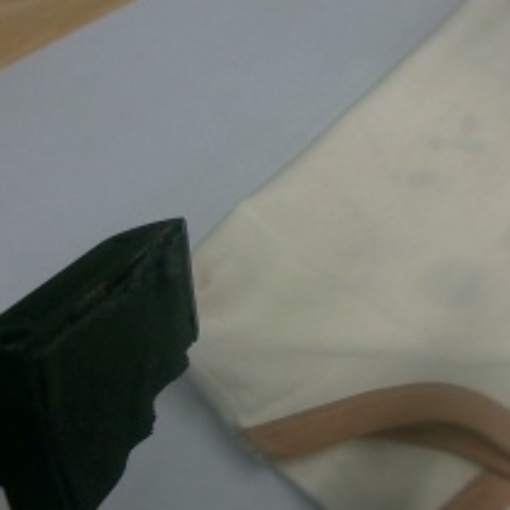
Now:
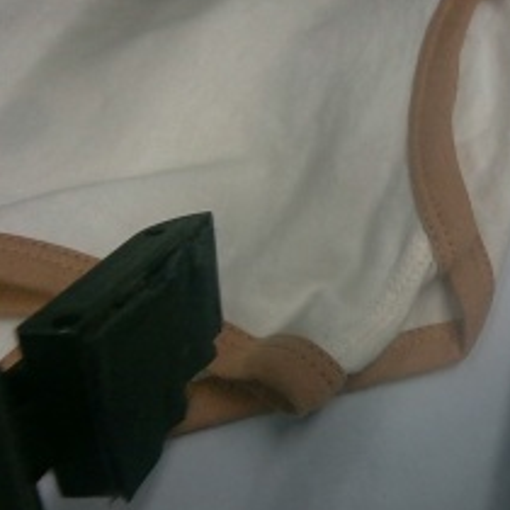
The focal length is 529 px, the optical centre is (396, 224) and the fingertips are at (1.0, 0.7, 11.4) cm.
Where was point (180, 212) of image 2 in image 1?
out of view
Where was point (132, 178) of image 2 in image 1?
out of view
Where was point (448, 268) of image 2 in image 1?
out of view
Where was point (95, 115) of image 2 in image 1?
out of view
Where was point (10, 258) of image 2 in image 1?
[495, 420]
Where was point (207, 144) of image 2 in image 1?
out of view
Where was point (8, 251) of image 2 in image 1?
[490, 412]
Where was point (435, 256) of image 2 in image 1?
out of view
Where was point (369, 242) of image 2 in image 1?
out of view
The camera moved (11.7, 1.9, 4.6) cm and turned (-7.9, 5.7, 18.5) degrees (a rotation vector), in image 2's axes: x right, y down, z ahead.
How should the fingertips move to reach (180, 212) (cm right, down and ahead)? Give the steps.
In image 1: out of view, so can't triangulate
Estimated depth: about 14.1 cm
Right of the camera = (x - centre x) * depth / focal length = (180 - 396) * 14.1 / 529 = -5.8 cm
Down from the camera = (y - centre y) * depth / focal length = (212 - 224) * 14.1 / 529 = -0.3 cm
From the fingertips = (right, down, depth) - fingertips = (-5.8, -0.3, 14.1) - (1.0, 0.7, 11.4) = (-6.8, -1.0, 2.7) cm
Between the fingers? no
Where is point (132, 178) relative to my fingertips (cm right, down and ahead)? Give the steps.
In image 1: out of view, so can't triangulate
Estimated depth: about 14.5 cm
Right of the camera = (x - centre x) * depth / focal length = (132 - 396) * 14.5 / 529 = -7.2 cm
Down from the camera = (y - centre y) * depth / focal length = (178 - 224) * 14.5 / 529 = -1.3 cm
From the fingertips = (right, down, depth) - fingertips = (-7.2, -1.3, 14.5) - (1.0, 0.7, 11.4) = (-8.2, -2.0, 3.1) cm
Between the fingers? no
